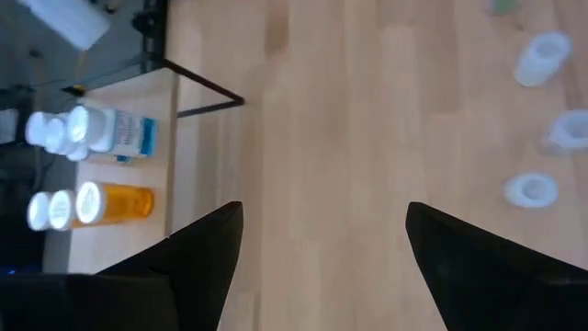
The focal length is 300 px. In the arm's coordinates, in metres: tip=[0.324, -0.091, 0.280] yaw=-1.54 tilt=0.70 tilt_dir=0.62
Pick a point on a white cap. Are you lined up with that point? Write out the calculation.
White cap: at (62, 205)
Going straight down, the gripper lands at: (405, 228)
Gap right in the picture ≈ -0.345 m
Gap up in the picture ≈ 0.026 m
Picture right, in the arm's axes = (cos(yaw), sin(yaw)) = (cos(-1.54), sin(-1.54)) = (0.031, -1.000)
Picture up, in the arm's axes = (-sin(yaw), cos(yaw)) = (1.000, 0.031)
Move = gap right × picture right + gap up × picture up = -0.345 × (0.031, -1.000) + 0.026 × (1.000, 0.031) = (0.015, 0.346) m
Goal = tip + move = (0.324, -0.091) + (0.015, 0.346) = (0.339, 0.255) m
Length of the move = √(0.015² + 0.346²) = 0.346 m
Lined up (within 0.02 m)? 0.346 ≥ 0.02, so no
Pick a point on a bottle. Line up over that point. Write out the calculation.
Bottle: at (108, 202)
Going straight down, the gripper lands at: (405, 228)
Gap right in the picture ≈ -0.273 m
Gap up in the picture ≈ 0.026 m
Picture right, in the arm's axes = (cos(yaw), sin(yaw)) = (cos(-1.54), sin(-1.54)) = (0.031, -1.000)
Picture up, in the arm's axes = (-sin(yaw), cos(yaw)) = (1.000, 0.031)
Move = gap right × picture right + gap up × picture up = -0.273 × (0.031, -1.000) + 0.026 × (1.000, 0.031) = (0.018, 0.274) m
Goal = tip + move = (0.324, -0.091) + (0.018, 0.274) = (0.342, 0.183) m
Length of the move = √(0.018² + 0.274²) = 0.275 m
Lined up to begin with (within 0.02 m)? 0.275 ≥ 0.02, so no
